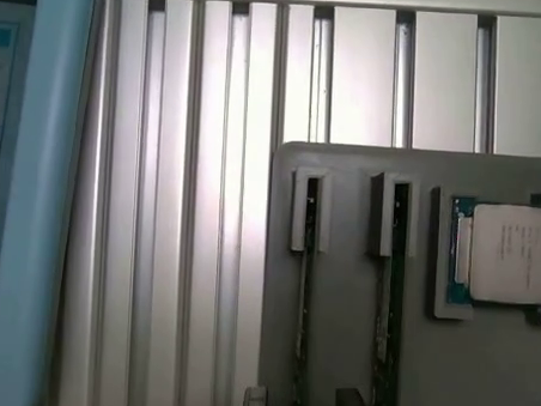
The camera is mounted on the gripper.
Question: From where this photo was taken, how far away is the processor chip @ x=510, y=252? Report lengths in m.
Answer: ~0.202 m

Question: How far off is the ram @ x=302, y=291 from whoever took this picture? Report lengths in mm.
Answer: ~211 mm

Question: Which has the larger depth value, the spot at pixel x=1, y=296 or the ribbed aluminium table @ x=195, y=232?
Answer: the ribbed aluminium table @ x=195, y=232

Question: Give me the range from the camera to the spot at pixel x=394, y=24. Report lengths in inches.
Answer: ~9.1 in

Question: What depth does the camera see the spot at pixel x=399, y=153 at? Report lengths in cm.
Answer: ~21.9 cm

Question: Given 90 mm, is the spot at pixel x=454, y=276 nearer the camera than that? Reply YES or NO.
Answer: NO

